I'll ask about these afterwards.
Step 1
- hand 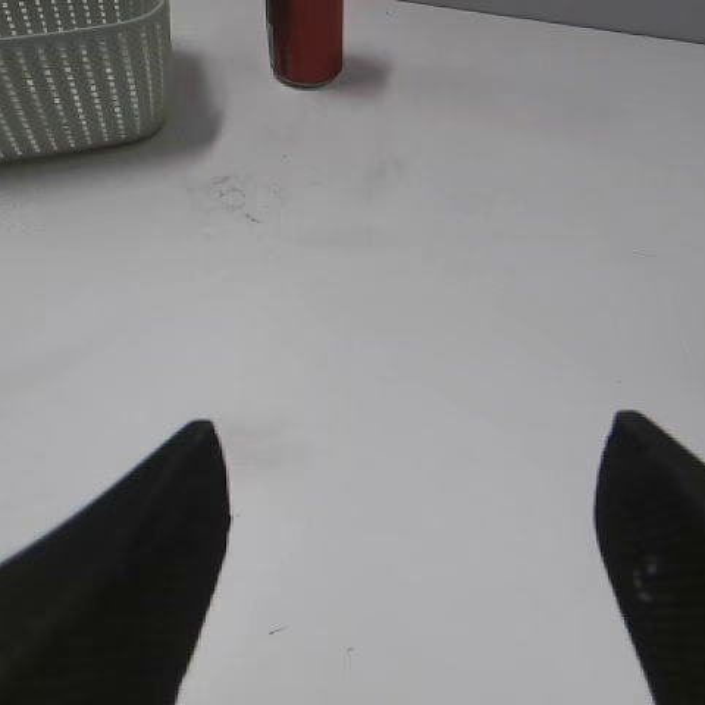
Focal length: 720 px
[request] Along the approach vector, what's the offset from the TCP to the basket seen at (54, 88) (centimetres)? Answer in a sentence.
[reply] The along-axis distance from the fingertips to the basket seen at (54, 88) works out to 34.9 cm.
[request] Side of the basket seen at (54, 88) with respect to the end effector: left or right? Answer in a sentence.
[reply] The basket seen at (54, 88) lies to the gripper's left.
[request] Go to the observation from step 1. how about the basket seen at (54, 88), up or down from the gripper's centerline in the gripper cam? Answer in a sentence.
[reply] Seen from the hand camera, aiming at the basket seen at (54, 88) calls for a shift up.
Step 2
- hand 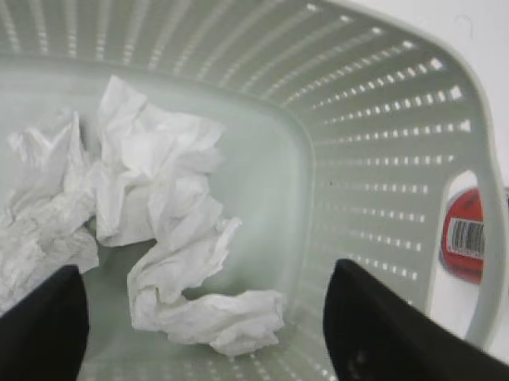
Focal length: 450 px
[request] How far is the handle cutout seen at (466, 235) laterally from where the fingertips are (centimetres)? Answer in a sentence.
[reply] With respect to the gripper tips, the lateral displacement of the handle cutout seen at (466, 235) is 13.0 cm to the right.
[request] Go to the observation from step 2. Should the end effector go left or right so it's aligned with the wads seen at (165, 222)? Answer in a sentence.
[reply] Measured against the claw, the wads seen at (165, 222) lie left.
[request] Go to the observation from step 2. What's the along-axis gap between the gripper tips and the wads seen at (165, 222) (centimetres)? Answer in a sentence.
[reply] Projected onto the approach axis, the distance from the fingertips to the wads seen at (165, 222) comes to 7.3 cm.
